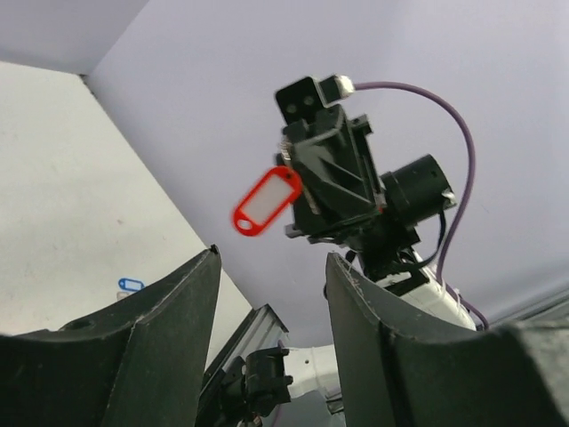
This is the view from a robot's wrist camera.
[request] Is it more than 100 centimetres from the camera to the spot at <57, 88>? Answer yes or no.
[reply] no
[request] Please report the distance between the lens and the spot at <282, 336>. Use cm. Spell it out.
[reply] eighty-seven centimetres
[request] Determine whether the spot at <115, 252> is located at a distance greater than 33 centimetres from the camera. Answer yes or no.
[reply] yes
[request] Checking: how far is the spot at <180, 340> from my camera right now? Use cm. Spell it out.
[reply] ten centimetres
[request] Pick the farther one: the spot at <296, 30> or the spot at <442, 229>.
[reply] the spot at <296, 30>
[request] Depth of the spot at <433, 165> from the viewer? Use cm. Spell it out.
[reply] thirty-three centimetres
